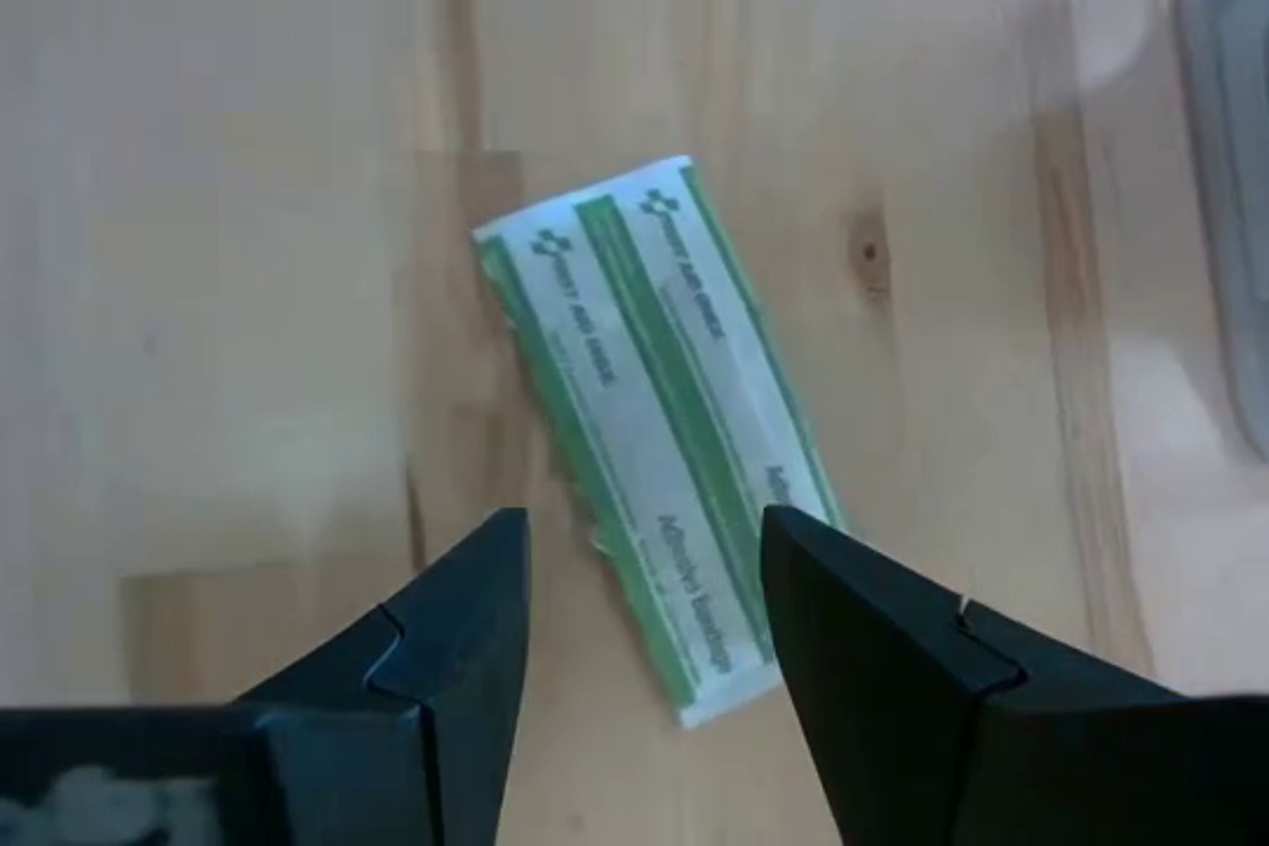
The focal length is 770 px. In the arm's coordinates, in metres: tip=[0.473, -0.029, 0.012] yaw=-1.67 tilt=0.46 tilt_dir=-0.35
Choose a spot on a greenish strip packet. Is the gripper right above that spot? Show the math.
Greenish strip packet: pixel (652, 424)
Going straight down, the gripper lands at: (640, 539)
Error right in the picture ≈ 0.002 m
Error up in the picture ≈ 0.018 m
Picture right, in the arm's axes = (cos(yaw), sin(yaw)) = (cos(-1.67), sin(-1.67)) = (-0.099, -0.995)
Picture up, in the arm's axes = (-sin(yaw), cos(yaw)) = (0.995, -0.099)
Move = error right × picture right + error up × picture up = 0.002 × (-0.099, -0.995) + 0.018 × (0.995, -0.099) = (0.018, -0.004) m
New position = tip + move = (0.473, -0.029) + (0.018, -0.004) = (0.491, -0.033) m
Distance to move = √(0.018² + (-0.004)²) = 0.018 m
Lined up (within 0.02 m)? 0.018 < 0.02, so yes
